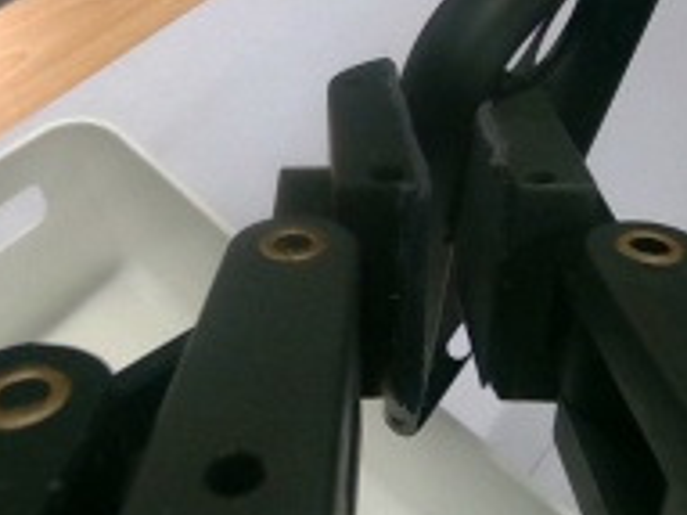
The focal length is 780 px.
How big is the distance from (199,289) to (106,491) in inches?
10.50

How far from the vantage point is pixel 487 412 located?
34.0cm

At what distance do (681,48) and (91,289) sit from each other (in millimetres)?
367

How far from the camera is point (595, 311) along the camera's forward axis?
77 mm

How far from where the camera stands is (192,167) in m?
0.397

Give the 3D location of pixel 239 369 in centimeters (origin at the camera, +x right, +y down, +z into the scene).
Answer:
(-0.9, 0.9, 6.6)

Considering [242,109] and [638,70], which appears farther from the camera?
[638,70]

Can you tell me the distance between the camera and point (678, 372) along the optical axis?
6.3 centimetres

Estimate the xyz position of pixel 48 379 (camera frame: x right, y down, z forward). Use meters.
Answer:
(-0.025, 0.010, 0.068)

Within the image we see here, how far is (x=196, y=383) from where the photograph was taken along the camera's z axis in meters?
0.065

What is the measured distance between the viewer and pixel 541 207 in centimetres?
8.5

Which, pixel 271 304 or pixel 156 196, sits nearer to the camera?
pixel 271 304

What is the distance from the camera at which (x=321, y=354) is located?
6.8cm

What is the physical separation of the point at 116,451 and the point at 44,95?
16.49 inches

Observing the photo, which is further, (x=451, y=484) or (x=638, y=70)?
(x=638, y=70)

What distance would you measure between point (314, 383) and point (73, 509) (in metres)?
0.020

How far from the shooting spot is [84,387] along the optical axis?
0.067 metres

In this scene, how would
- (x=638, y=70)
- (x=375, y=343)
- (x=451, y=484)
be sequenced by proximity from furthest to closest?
1. (x=638, y=70)
2. (x=451, y=484)
3. (x=375, y=343)

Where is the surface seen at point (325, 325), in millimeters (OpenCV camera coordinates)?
(-2, 6, 71)

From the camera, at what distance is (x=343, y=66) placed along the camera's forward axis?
0.440 m

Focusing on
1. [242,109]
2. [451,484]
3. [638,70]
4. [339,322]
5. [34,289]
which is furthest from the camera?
[638,70]

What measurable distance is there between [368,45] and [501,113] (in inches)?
14.30

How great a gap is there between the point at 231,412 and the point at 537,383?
0.152 ft
